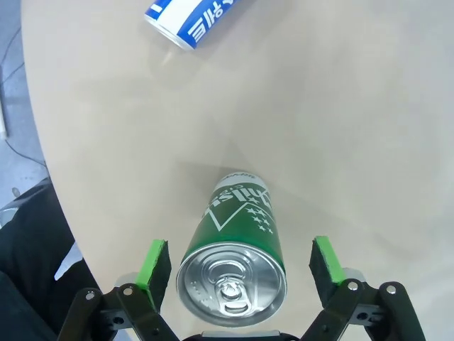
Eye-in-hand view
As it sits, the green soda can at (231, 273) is 13.0 cm tall.
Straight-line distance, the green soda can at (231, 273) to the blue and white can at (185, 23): 16.4 cm.
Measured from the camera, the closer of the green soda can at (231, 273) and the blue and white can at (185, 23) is the green soda can.
